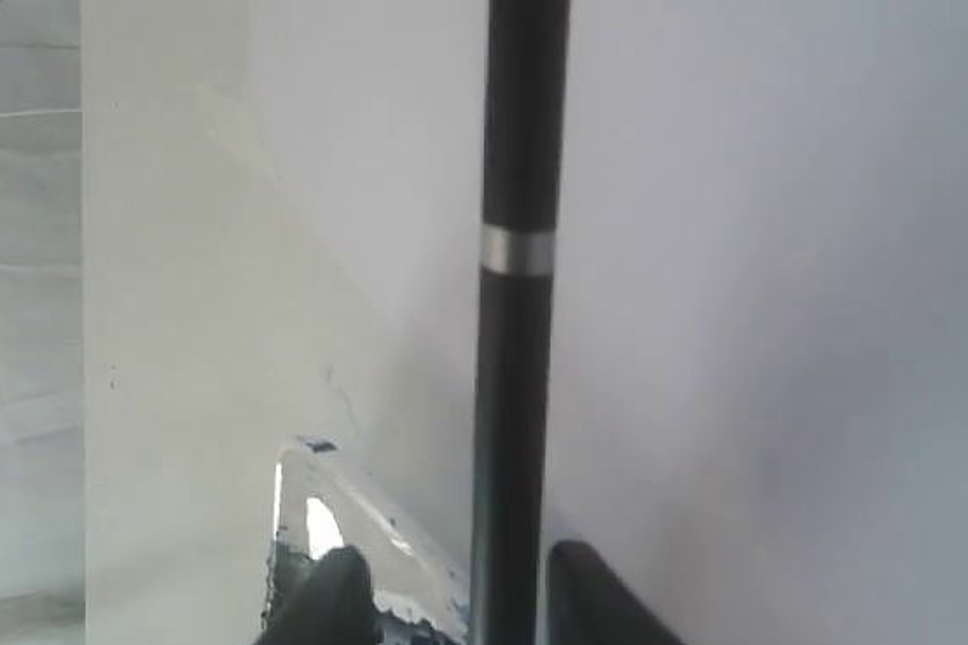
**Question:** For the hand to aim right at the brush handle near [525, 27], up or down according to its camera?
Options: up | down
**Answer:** up

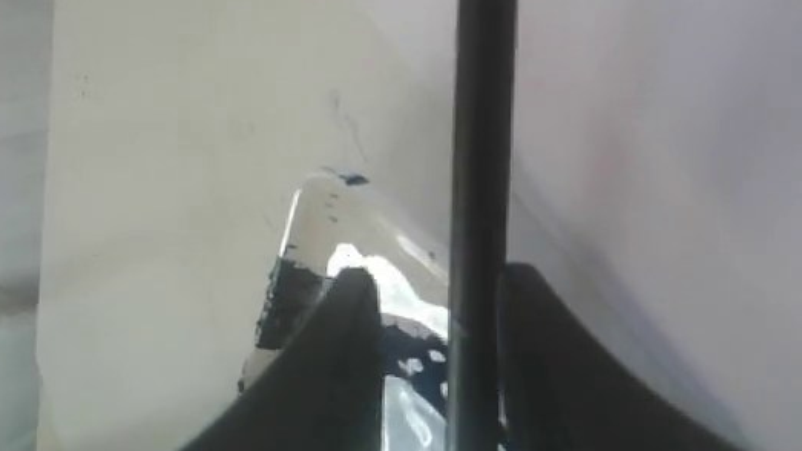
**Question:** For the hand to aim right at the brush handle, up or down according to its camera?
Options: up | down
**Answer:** up

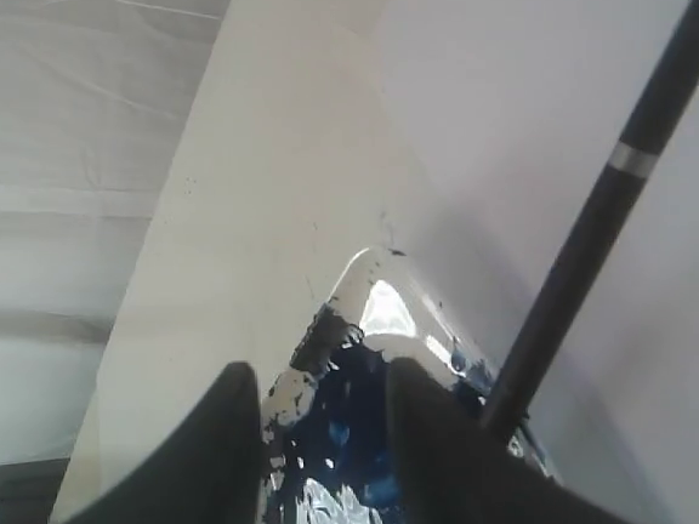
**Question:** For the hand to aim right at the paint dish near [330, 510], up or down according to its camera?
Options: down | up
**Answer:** down

